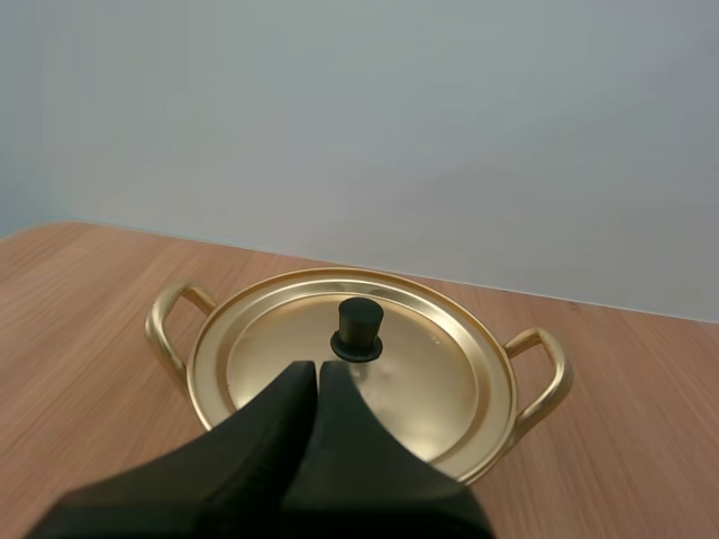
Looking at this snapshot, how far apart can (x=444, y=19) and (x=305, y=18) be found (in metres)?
0.107

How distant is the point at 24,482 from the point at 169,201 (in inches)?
10.91

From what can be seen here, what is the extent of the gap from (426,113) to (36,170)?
0.382 m

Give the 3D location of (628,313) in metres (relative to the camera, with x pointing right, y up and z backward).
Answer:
(0.260, -0.045, -0.432)

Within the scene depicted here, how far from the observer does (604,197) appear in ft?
1.278

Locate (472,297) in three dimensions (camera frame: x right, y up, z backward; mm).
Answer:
(100, -27, -419)

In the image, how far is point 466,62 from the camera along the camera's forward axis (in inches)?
13.51

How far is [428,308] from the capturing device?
0.887 feet

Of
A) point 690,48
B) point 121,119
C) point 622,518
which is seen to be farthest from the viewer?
point 121,119

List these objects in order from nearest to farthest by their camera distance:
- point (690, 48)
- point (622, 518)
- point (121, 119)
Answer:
point (622, 518) < point (690, 48) < point (121, 119)

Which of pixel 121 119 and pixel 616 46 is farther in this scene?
pixel 121 119

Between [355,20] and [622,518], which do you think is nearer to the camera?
[622,518]

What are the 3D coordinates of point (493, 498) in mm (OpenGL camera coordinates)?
(71, -129, -244)

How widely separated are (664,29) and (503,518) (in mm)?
356

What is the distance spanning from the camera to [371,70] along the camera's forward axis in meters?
0.352

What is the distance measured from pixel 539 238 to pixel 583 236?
1.58 inches

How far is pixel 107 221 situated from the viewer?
0.448 m

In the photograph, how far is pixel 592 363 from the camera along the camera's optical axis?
0.358m

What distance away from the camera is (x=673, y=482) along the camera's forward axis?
26.9cm

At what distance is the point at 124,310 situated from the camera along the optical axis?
1.102ft

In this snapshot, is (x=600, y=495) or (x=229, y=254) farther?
(x=229, y=254)

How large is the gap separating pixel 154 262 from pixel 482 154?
310 millimetres

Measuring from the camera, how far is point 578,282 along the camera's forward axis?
1.433 ft
